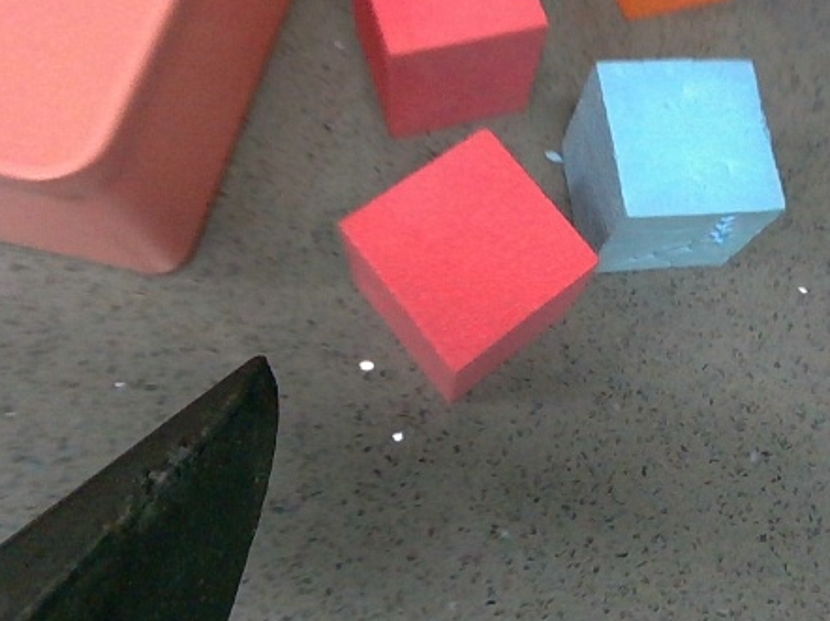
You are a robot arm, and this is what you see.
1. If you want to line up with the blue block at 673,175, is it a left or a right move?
right
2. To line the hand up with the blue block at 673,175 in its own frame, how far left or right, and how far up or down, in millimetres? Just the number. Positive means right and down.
44, 33
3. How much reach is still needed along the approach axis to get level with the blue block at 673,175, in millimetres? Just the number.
151
